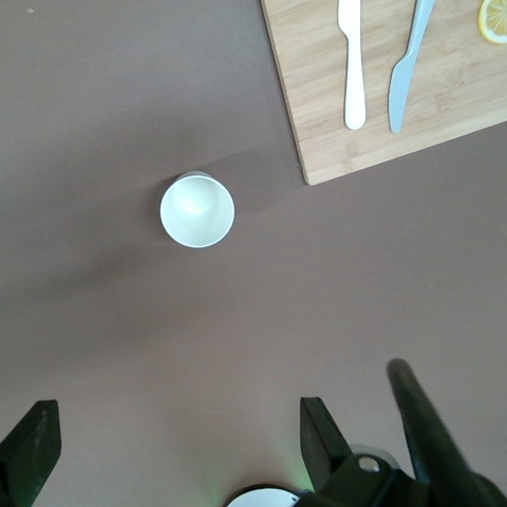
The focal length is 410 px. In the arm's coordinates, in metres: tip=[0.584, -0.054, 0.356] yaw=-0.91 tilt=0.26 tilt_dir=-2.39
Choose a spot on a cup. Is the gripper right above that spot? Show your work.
Cup: at (198, 206)
Spot straight below the gripper: (186, 202)
Error right in the picture ~ 0.013 m
Error up in the picture ~ -0.005 m
Picture right, in the arm's axes = (cos(yaw), sin(yaw)) = (cos(-0.91), sin(-0.91)) = (0.614, -0.790)
Picture up, in the arm's axes = (-sin(yaw), cos(yaw)) = (0.790, 0.614)
Move = error right * picture right + error up * picture up = 0.013 * (0.614, -0.790) + (-0.005) * (0.790, 0.614) = (0.004, -0.013) m
New position = tip + move = (0.584, -0.054) + (0.004, -0.013) = (0.588, -0.067) m
Length of the move = sqrt(0.004**2 + (-0.013)**2) = 0.014 m
Lined up (within 0.02 m)? 0.014 < 0.02, so yes
